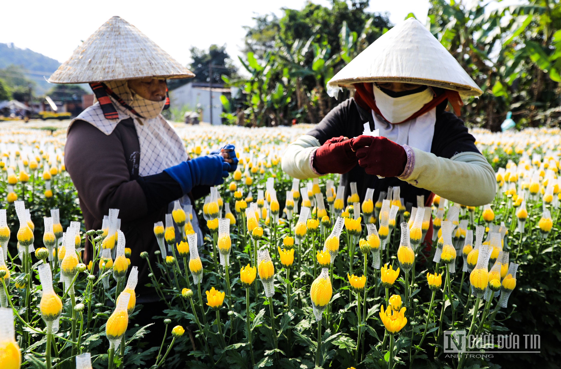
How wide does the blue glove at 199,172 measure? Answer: Roughly 0.3 feet.
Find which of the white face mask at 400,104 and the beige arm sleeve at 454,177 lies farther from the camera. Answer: The white face mask is further away.
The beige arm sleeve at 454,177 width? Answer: 0.4 feet wide.
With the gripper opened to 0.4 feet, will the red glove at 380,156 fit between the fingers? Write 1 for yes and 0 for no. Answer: 1
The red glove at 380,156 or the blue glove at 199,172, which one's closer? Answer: That would be the red glove.
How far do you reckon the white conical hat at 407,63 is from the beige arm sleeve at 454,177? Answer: Roughly 1.1 feet in a straight line.
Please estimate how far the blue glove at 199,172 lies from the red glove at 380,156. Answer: Looks like 2.0 feet.
